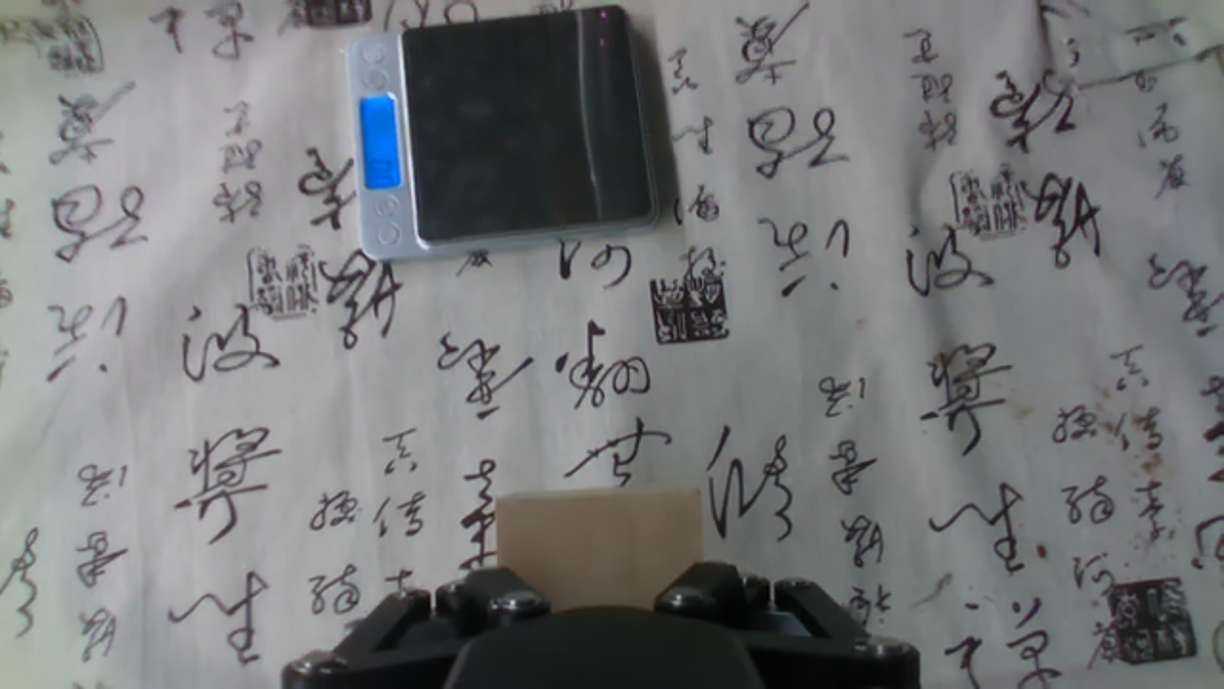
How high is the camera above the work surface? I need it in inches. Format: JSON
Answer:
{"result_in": 13.8}
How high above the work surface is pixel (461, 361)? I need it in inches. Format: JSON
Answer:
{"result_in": 0.0}
